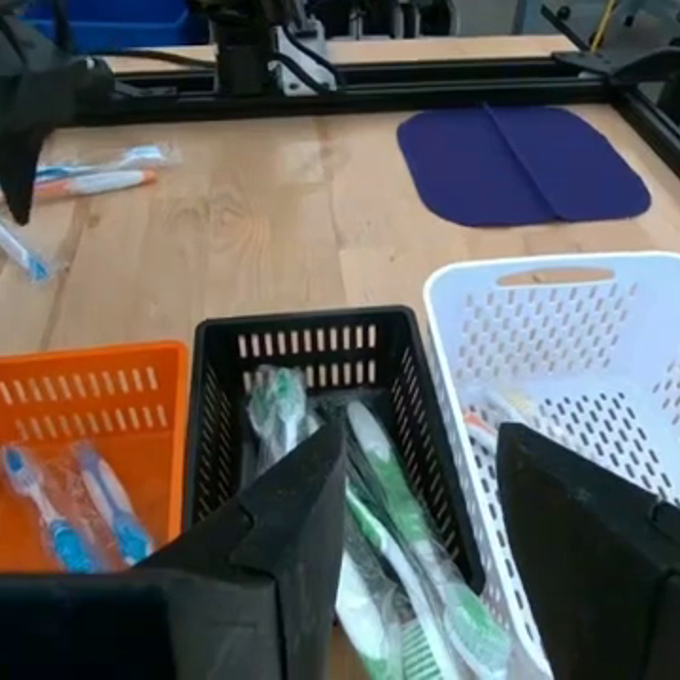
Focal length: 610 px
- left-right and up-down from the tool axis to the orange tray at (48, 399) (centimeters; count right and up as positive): -16.5, -7.6
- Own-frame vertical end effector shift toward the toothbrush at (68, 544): down
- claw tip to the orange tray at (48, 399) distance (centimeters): 25.1
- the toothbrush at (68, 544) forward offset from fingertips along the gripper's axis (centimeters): 10.6
